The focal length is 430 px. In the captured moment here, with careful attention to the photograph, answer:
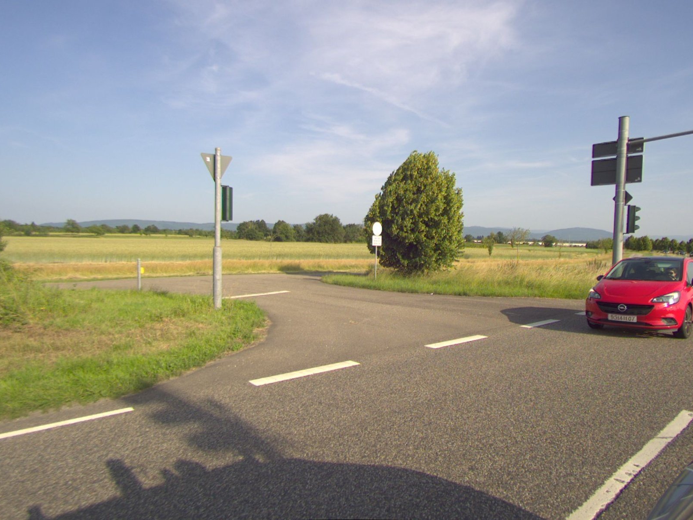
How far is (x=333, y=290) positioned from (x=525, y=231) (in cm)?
4301

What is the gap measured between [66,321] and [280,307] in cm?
522

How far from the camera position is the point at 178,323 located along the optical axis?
30.0 feet

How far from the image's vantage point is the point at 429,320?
32.5 feet

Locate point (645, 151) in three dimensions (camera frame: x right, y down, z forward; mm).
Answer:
(12404, -4334, 17571)

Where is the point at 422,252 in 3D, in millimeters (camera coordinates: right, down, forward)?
(3876, -351, 21746)

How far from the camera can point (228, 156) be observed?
11.3m

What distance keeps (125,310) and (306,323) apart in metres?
4.31

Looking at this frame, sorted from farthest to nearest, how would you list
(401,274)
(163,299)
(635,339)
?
(401,274) > (163,299) > (635,339)

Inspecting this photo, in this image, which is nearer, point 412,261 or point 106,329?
point 106,329

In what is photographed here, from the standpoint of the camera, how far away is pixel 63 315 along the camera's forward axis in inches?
366

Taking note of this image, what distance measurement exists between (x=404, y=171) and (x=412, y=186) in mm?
1150

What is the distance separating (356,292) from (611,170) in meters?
12.5

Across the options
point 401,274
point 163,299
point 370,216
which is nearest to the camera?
point 163,299

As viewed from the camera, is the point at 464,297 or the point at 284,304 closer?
the point at 284,304

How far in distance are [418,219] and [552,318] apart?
38.9ft

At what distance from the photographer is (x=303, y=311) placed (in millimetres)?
11665

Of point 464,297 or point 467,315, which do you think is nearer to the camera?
point 467,315

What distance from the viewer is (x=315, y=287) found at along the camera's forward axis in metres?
18.1

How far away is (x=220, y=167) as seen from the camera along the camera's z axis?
36.6 ft

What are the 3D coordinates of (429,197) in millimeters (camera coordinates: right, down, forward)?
(4159, -3003, 21526)

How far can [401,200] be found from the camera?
75.6 ft

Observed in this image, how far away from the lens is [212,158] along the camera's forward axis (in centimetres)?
1108
